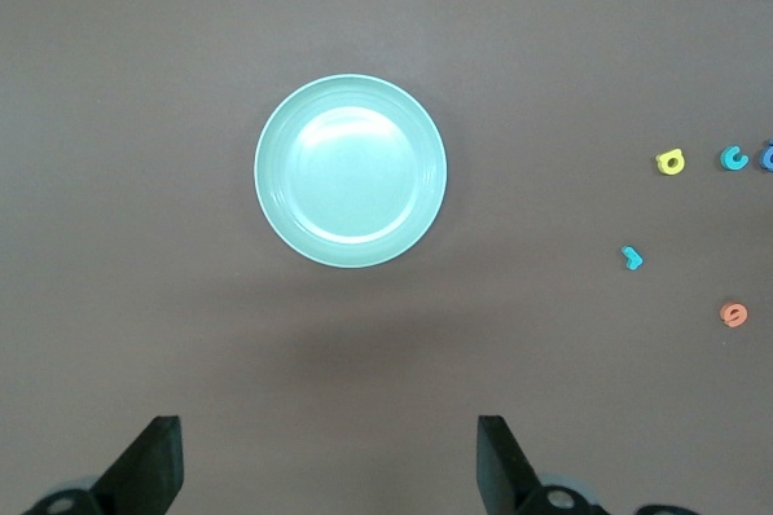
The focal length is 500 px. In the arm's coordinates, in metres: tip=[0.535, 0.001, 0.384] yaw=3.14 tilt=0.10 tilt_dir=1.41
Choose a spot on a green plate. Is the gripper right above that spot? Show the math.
Green plate: at (351, 170)
Going straight down, the gripper lands at: (358, 230)
Gap right in the image ~ -0.005 m
Gap up in the image ~ 0.064 m
Image right, in the arm's axes = (cos(yaw), sin(yaw)) = (cos(3.14), sin(3.14)) = (-1.000, 0.002)
Image up, in the arm's axes = (-sin(yaw), cos(yaw)) = (-0.002, -1.000)
Move = gap right * image right + gap up * image up = -0.005 * (-1.000, 0.002) + 0.064 * (-0.002, -1.000) = (0.005, -0.064) m
Target = tip + move = (0.535, 0.001) + (0.005, -0.064) = (0.540, -0.063) m
Distance to move = sqrt(0.005**2 + (-0.064)**2) = 0.064 m
Lined up (within 0.02 m)? 0.064 >= 0.02, so no
